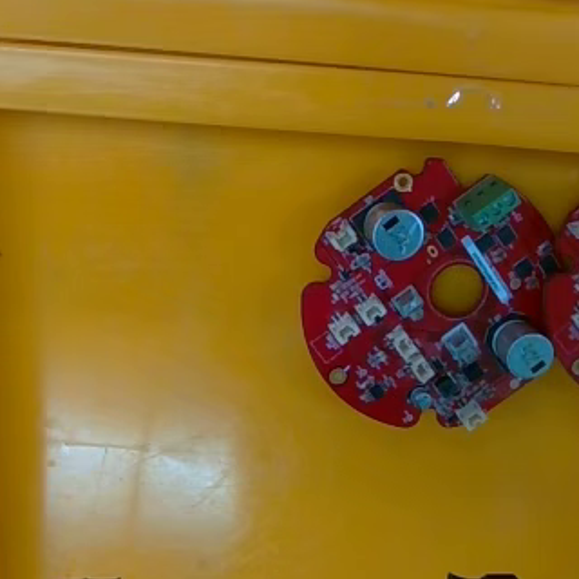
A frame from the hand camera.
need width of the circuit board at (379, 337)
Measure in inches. 3.2 inches
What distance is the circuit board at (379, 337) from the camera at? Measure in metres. Somewhere near 0.242 metres.
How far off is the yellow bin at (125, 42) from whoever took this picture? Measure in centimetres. Approximately 16.0 centimetres.
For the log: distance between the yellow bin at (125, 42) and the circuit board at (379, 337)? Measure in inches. Estimated: 5.1 inches.
